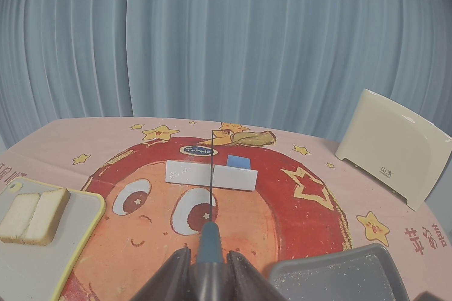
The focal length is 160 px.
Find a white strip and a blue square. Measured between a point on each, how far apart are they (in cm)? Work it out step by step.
White strip: pixel (179, 172), depth ≈ 19.7 cm
Blue square: pixel (235, 161), depth ≈ 25.3 cm
Offset in the image plane ≈ 8.3 cm
Depth offset = 25.3 - 19.7 = 5.6 cm
Straight-line distance = √(offset in the image plane² + depth offset²) = √(8.3² + 5.6²) = 10.0 cm
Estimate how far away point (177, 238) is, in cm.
14.2
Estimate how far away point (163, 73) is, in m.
0.741
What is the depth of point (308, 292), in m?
0.095
